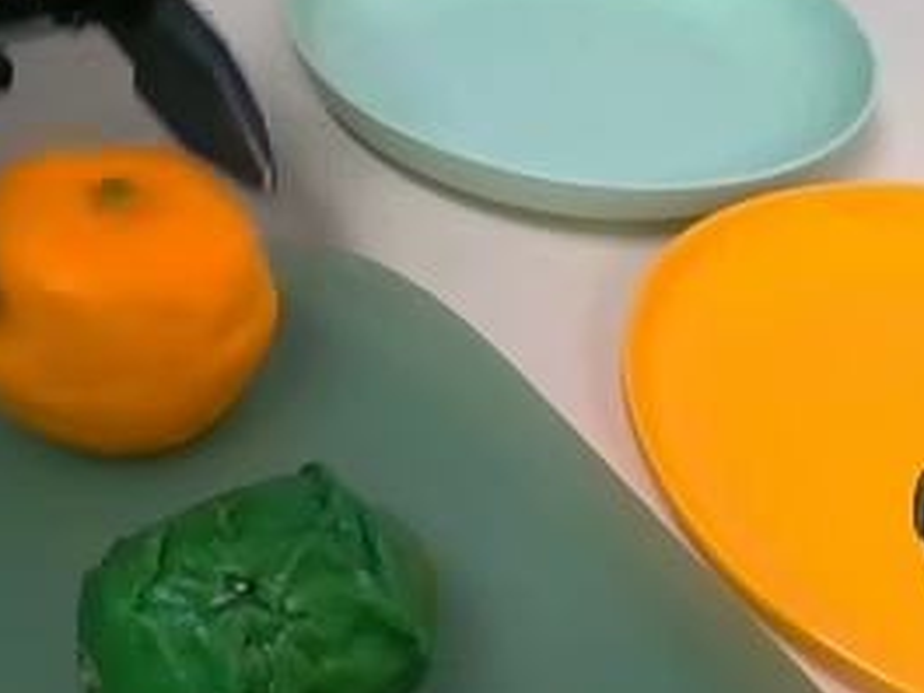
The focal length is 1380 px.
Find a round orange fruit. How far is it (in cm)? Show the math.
Pixel: (120, 334)
Edges: (84, 449), (148, 148)
Span in pixels = sqrt((148 - 84)**2 + (449 - 148)**2) = 308 px
True span ~ 6.8 cm
Depth = focal length * true span / span in pixels = 1380 * 6.8 / 308 = 30.5 cm
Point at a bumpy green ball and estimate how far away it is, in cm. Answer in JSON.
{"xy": [260, 624], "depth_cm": 23.9}
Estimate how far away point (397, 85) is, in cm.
45.9
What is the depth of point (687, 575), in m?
0.309
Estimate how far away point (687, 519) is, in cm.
31.3
